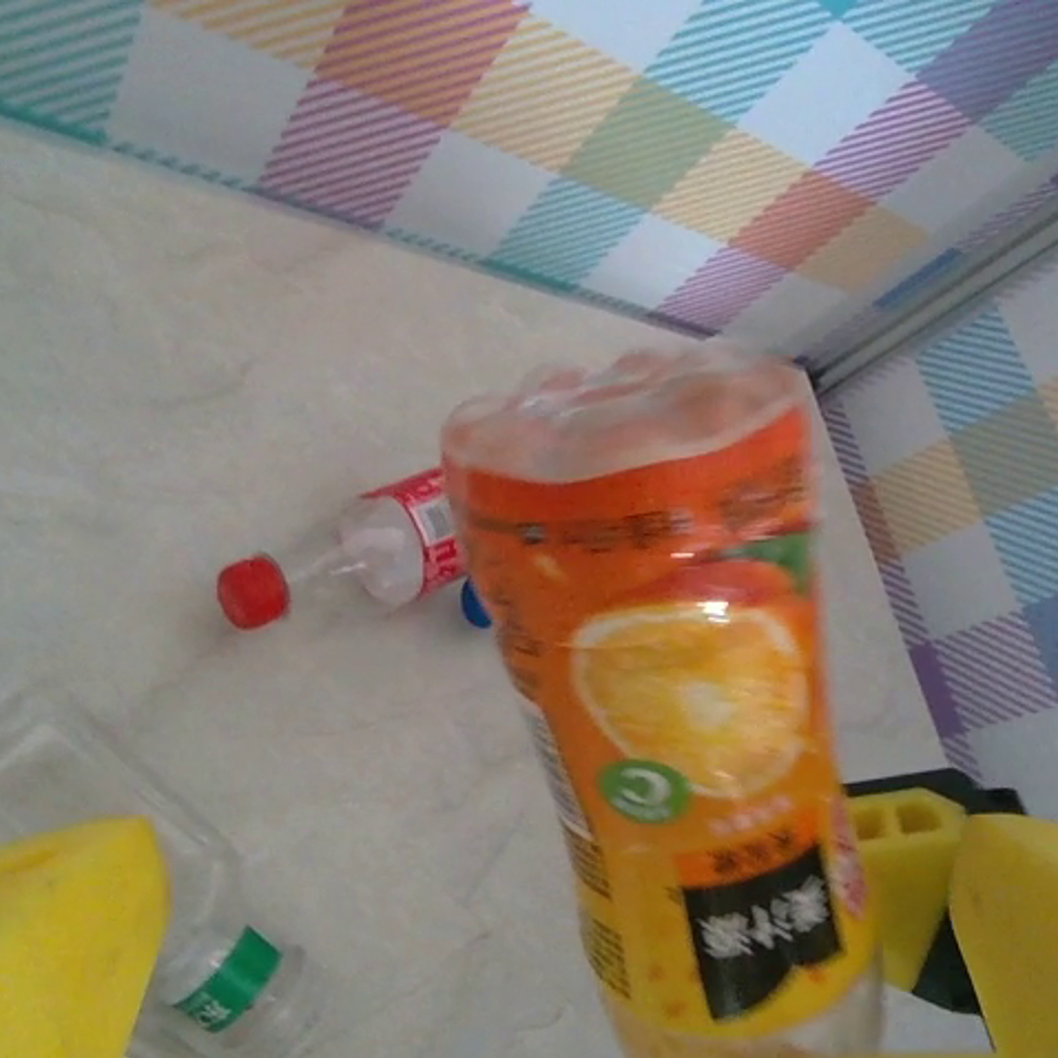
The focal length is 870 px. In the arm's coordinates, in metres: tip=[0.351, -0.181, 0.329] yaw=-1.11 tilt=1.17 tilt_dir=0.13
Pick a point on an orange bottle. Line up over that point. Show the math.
Orange bottle: pixel (636, 499)
Going straight down, the gripper lands at: (15, 1042)
Error right in the image ~ 0.013 m
Error up in the image ~ 0.054 m
Image right, in the arm's axes = (cos(yaw), sin(yaw)) = (cos(-1.11), sin(-1.11)) = (0.445, -0.896)
Image up, in the arm's axes = (-sin(yaw), cos(yaw)) = (0.896, 0.445)
Move = error right * image right + error up * image up = 0.013 * (0.445, -0.896) + 0.054 * (0.896, 0.445) = (0.054, 0.012) m
New position = tip + move = (0.351, -0.181) + (0.054, 0.012) = (0.405, -0.169) m
Distance to move = sqrt(0.054**2 + 0.012**2) = 0.055 m
Already lined up (within 0.02 m)? 0.055 >= 0.02, so no
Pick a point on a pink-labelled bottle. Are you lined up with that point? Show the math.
Pink-labelled bottle: pixel (390, 543)
Going straight down, the gripper lands at: (15, 1042)
Error right in the image ~ 0.085 m
Error up in the image ~ 0.203 m
Image right, in the arm's axes = (cos(yaw), sin(yaw)) = (cos(-1.11), sin(-1.11)) = (0.445, -0.896)
Image up, in the arm's axes = (-sin(yaw), cos(yaw)) = (0.896, 0.445)
Move = error right * image right + error up * image up = 0.085 * (0.445, -0.896) + 0.203 * (0.896, 0.445) = (0.220, 0.014) m
New position = tip + move = (0.351, -0.181) + (0.220, 0.014) = (0.571, -0.167) m
Distance to move = sqrt(0.220**2 + 0.014**2) = 0.220 m
Lined up (within 0.02 m)? 0.220 >= 0.02, so no
